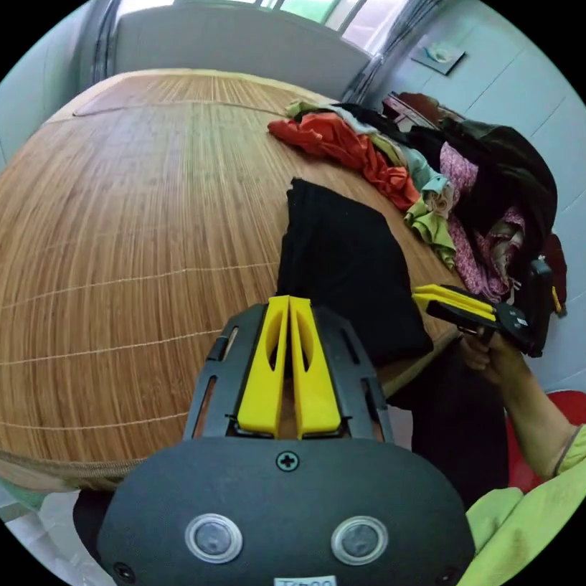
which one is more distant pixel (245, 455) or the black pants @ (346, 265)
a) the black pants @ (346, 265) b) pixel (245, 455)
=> a
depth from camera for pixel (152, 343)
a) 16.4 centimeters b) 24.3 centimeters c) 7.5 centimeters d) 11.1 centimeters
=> a
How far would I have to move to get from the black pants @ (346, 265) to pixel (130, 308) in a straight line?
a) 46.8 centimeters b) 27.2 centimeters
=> b
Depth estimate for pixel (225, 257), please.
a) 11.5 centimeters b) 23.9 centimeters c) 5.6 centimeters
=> b
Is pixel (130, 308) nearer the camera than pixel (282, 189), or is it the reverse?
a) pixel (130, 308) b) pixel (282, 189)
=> a
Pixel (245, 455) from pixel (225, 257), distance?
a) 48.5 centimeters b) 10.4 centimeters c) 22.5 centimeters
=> c
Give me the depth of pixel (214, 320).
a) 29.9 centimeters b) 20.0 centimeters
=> b
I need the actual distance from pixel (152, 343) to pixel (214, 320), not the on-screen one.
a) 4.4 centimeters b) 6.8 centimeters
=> b
